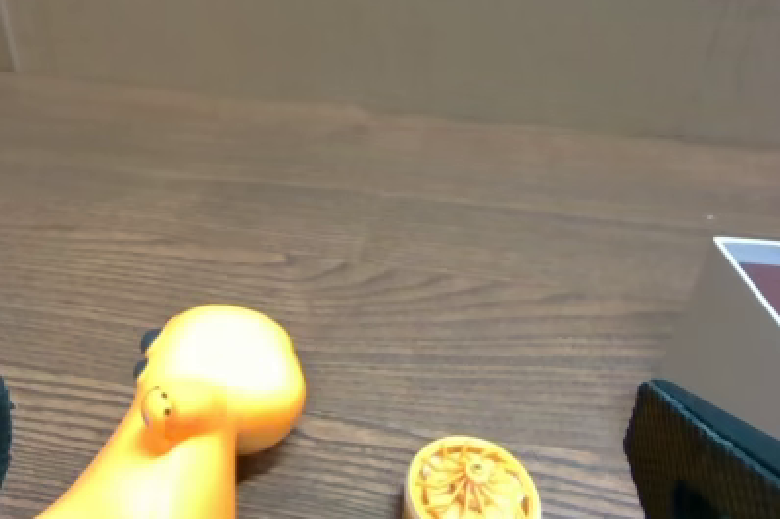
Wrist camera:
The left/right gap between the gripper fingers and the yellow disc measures 56 millimetres to the right.
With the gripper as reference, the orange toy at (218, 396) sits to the left.
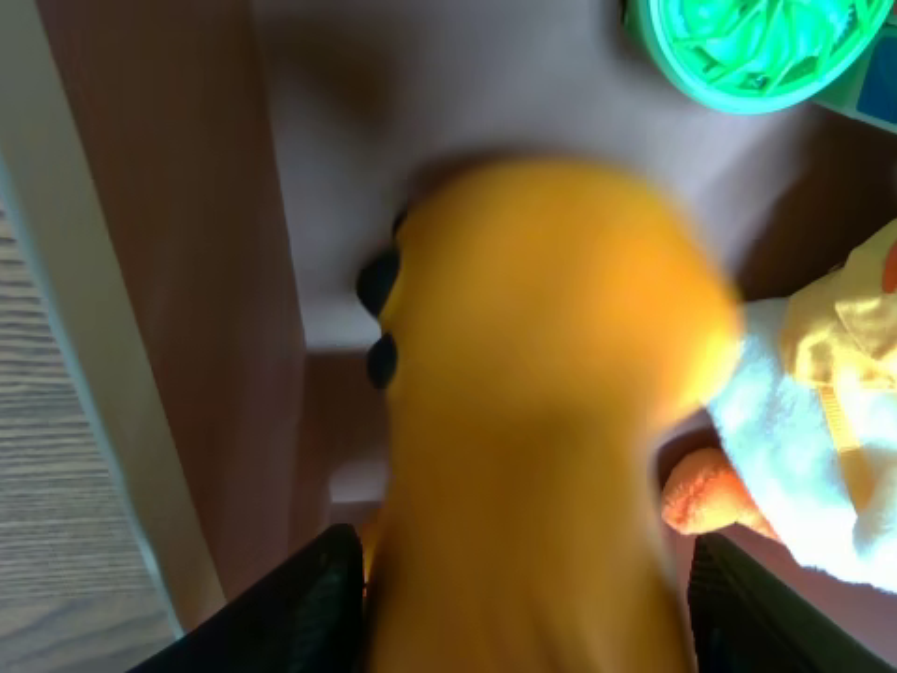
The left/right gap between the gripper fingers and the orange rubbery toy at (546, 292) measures 4 millimetres to the right.
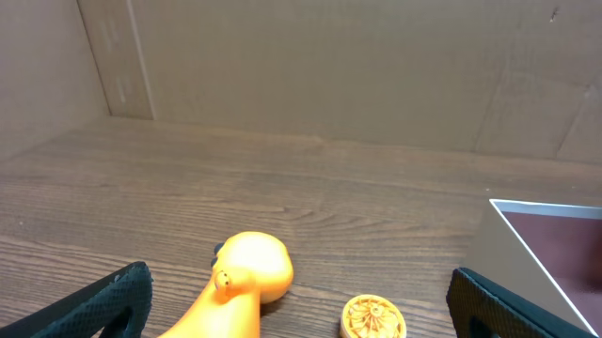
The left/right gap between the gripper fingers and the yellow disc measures 56 millimetres to the right.
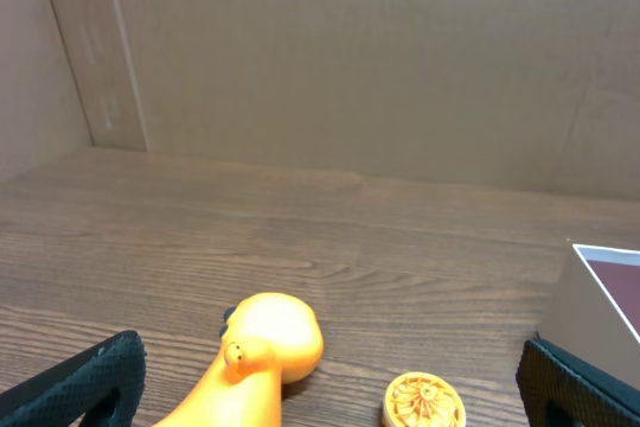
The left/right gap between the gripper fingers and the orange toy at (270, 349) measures 38 millimetres to the left.
